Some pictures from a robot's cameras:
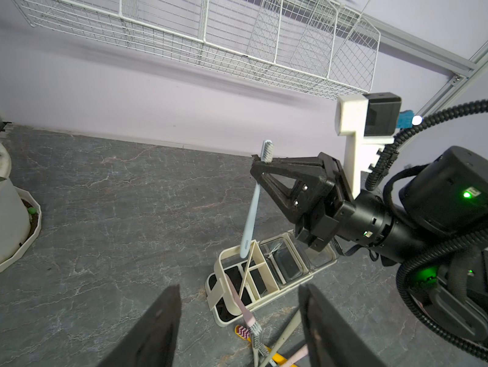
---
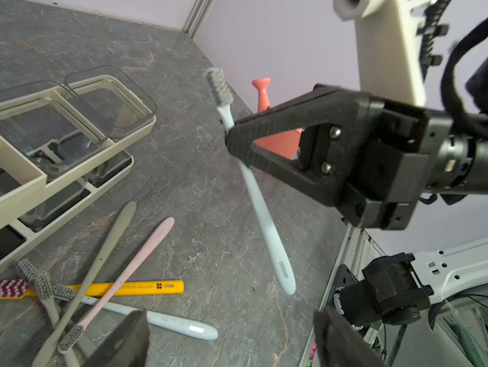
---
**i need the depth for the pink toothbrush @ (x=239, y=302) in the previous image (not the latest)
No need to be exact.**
About 0.27 m

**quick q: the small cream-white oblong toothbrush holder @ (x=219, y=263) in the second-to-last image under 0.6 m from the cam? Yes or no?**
Yes

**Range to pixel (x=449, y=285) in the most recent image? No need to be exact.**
About 0.36 m

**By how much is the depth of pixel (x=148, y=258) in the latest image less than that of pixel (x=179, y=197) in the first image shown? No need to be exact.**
0.17 m

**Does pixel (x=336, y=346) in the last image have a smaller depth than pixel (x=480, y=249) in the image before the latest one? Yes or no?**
Yes

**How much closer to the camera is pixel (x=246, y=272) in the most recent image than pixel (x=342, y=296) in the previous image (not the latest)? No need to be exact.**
0.07 m

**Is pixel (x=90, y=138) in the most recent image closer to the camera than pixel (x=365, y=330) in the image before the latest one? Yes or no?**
Yes

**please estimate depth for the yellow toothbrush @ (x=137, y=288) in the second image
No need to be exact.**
About 0.27 m

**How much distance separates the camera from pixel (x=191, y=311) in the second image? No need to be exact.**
About 0.31 m

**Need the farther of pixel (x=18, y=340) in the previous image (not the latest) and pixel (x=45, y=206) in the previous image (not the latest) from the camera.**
Pixel (x=45, y=206) in the previous image (not the latest)

